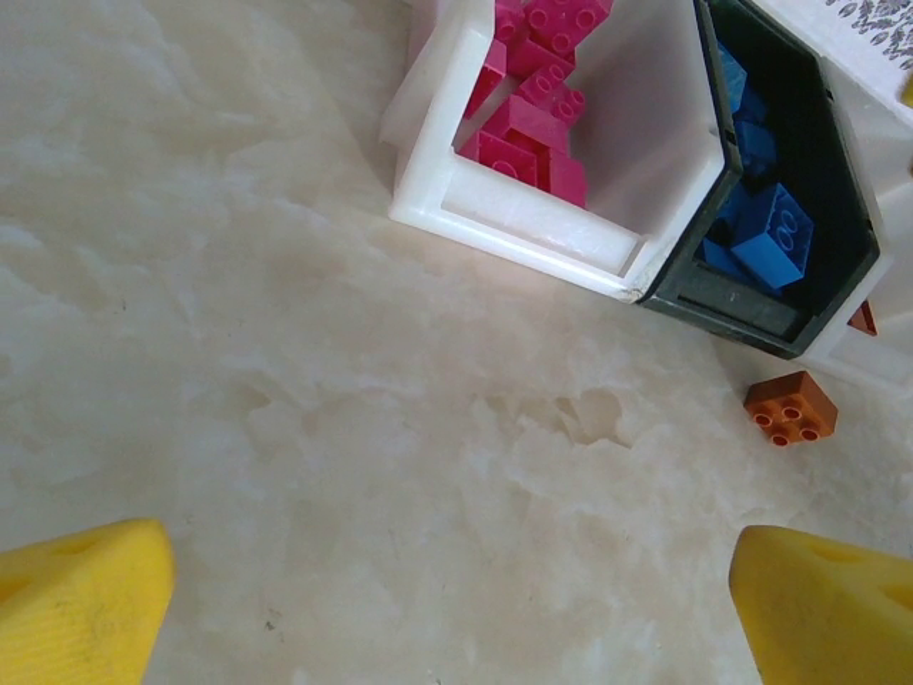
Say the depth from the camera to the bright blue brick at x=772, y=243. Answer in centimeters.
27.3 centimeters
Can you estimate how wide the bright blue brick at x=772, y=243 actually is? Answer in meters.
0.043 meters
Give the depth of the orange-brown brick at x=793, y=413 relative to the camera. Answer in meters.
0.295 meters
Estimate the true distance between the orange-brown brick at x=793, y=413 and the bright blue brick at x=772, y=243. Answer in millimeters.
92 millimeters
